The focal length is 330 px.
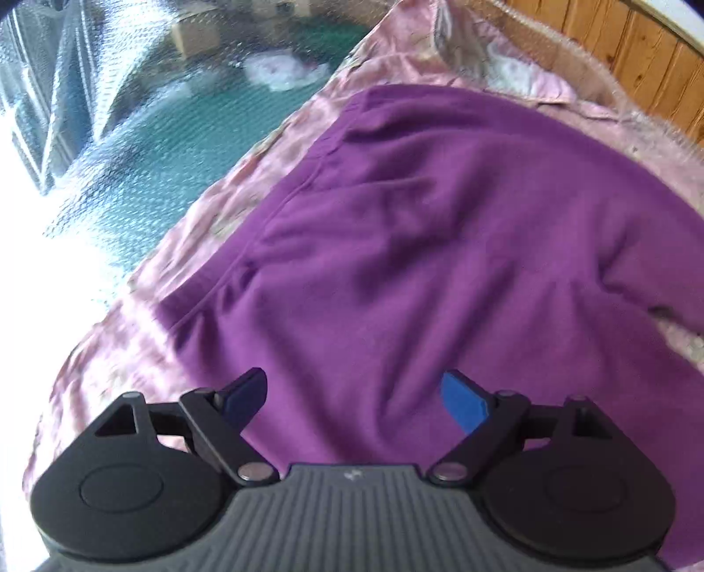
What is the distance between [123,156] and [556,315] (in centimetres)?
49.3

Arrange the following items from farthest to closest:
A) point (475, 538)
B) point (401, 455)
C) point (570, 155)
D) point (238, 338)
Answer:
point (570, 155) → point (238, 338) → point (401, 455) → point (475, 538)

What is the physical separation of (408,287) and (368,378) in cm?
6.5

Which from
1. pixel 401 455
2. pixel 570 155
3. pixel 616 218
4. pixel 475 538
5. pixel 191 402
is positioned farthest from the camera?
pixel 570 155

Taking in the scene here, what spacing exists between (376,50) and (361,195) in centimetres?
25.4

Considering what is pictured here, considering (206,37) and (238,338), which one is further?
(206,37)

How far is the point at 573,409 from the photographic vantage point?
0.079 metres

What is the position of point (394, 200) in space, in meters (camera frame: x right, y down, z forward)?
(0.029, -0.073, 0.237)

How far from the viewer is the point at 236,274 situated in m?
0.222

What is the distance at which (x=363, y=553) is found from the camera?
0.131ft

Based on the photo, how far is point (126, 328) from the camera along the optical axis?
21.4 cm

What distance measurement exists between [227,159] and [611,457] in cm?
36.5

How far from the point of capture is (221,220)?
25.1 centimetres

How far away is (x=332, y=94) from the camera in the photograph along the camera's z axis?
0.330 m

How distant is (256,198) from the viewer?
258 millimetres

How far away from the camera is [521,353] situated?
0.197 meters

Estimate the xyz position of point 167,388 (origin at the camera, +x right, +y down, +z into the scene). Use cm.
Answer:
(-13.0, 6.2, 19.7)

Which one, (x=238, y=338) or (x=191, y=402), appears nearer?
(x=191, y=402)

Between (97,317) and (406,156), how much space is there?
12.25 inches

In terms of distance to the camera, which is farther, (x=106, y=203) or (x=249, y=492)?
(x=106, y=203)

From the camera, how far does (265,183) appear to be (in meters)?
0.265

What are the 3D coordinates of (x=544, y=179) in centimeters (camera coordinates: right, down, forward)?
(17.7, -11.2, 25.7)

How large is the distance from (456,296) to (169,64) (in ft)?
1.590
